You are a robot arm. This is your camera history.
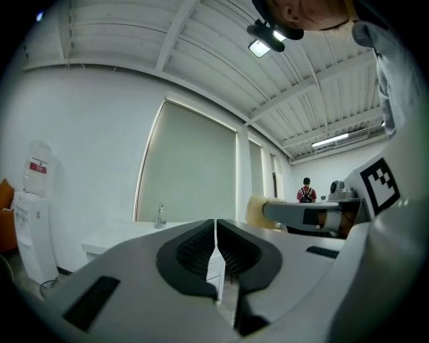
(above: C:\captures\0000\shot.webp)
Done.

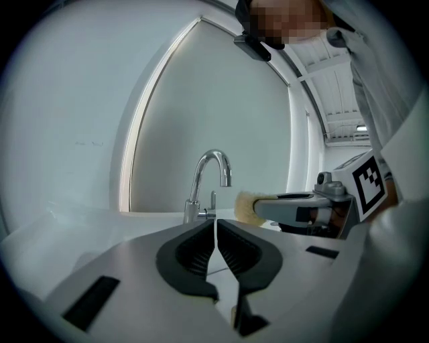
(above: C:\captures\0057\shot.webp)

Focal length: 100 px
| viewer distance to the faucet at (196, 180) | 0.9 ft. |
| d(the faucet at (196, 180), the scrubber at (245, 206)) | 0.5 ft. |
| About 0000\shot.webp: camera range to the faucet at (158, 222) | 2.7 ft. |
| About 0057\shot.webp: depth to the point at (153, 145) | 1.3 ft. |
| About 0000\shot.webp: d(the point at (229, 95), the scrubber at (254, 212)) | 7.0 ft. |
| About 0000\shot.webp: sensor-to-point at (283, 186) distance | 9.2 ft. |
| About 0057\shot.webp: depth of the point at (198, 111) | 1.6 ft. |
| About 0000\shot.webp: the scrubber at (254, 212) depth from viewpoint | 0.5 ft. |
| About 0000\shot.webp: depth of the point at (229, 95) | 5.3 ft. |
